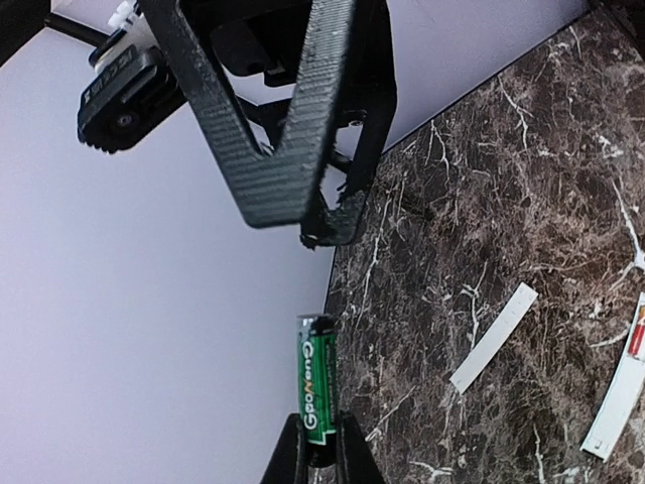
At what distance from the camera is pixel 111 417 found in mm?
478

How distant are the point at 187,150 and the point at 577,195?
72.7 cm

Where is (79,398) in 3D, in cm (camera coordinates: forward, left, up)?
(45.8, 40.5, -26.7)

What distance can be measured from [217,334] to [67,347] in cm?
28.9

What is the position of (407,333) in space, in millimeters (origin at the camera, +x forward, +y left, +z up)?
(496, -140, -135)

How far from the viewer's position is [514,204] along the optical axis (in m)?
0.409

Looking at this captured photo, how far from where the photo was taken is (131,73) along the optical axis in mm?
114

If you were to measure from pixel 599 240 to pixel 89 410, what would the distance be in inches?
30.45

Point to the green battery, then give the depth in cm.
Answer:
(317, 378), 8.1 cm

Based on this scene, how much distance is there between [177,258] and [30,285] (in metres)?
0.297

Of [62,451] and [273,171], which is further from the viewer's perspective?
[62,451]

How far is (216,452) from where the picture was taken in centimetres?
55.0

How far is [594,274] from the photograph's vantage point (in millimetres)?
277

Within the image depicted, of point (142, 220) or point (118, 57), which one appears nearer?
point (118, 57)

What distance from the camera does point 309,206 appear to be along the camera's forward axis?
0.233 ft

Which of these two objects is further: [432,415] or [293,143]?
[432,415]

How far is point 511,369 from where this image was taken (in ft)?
1.064

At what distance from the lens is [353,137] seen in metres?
0.866
